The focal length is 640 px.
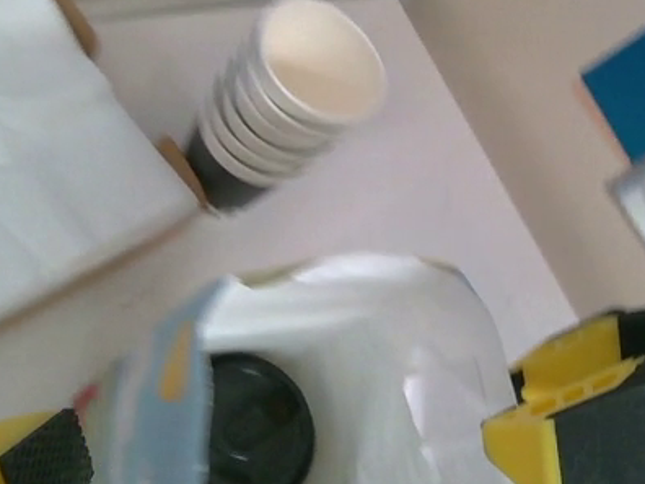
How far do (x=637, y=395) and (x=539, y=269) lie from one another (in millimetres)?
536

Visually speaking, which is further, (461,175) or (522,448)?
(461,175)

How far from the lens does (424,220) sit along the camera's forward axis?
2.120 ft

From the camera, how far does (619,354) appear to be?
26.5 centimetres

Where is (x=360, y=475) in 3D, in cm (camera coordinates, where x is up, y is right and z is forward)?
(-11.8, 2.0, 33.4)

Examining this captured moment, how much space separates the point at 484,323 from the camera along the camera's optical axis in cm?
28.2

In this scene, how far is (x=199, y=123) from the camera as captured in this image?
0.446 metres

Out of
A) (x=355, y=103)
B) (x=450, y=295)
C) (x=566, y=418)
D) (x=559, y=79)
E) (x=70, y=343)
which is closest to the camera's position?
(x=566, y=418)

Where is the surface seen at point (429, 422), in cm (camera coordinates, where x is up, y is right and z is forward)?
(-8.3, 5.0, 29.7)

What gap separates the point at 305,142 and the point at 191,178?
110 millimetres

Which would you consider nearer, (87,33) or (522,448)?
(522,448)

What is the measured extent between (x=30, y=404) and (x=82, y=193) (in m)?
0.135

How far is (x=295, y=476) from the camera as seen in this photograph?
356 millimetres

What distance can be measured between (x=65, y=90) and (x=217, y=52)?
0.171m

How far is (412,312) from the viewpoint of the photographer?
0.986ft

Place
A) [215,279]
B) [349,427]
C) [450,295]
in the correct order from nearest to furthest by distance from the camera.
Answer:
[450,295] → [349,427] → [215,279]

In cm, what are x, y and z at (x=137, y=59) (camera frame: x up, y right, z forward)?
(15.3, -15.3, 54.3)

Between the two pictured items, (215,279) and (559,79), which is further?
(559,79)

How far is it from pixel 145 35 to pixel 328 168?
19.7 centimetres

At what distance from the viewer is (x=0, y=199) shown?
16.15 inches

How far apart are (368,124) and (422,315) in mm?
390

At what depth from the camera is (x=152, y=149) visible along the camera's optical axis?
474 mm

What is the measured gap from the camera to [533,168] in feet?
2.445
